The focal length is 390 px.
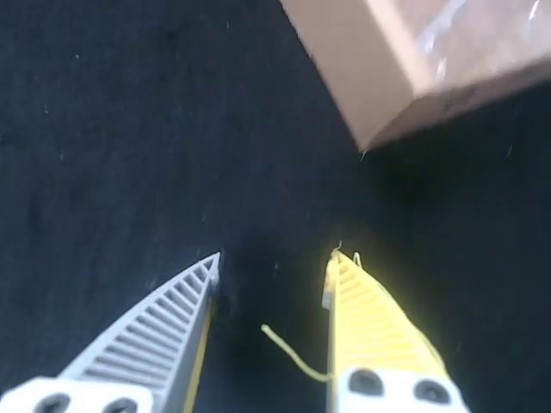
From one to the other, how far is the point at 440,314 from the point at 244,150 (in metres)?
0.107

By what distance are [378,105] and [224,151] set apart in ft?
0.215

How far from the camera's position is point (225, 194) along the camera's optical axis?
16.4 centimetres

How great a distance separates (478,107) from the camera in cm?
18.9

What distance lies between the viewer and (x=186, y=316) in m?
0.100

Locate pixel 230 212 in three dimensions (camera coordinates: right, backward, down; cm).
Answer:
(-1.5, -16.2, 0.4)

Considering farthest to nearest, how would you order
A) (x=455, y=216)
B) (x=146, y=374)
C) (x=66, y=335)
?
(x=455, y=216)
(x=66, y=335)
(x=146, y=374)

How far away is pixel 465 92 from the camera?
0.493ft

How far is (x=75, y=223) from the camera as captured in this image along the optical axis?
6.05 inches

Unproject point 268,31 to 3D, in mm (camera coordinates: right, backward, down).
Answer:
(1, -189, -83)

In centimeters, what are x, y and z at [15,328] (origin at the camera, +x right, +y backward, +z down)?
(-9.0, -14.1, 4.5)

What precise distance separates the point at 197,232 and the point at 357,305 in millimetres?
76

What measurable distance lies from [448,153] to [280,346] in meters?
0.115

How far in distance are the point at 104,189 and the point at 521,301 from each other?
0.180 metres

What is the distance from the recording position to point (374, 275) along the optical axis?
0.162 meters

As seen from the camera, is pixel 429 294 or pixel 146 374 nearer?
pixel 146 374

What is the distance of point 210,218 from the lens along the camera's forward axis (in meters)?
0.160

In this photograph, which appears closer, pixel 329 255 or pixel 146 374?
pixel 146 374

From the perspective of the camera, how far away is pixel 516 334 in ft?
0.534

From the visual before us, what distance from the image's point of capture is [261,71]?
0.182 metres

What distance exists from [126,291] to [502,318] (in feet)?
0.502

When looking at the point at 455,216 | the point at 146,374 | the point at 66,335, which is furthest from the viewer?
the point at 455,216

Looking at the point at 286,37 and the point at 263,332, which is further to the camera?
the point at 286,37
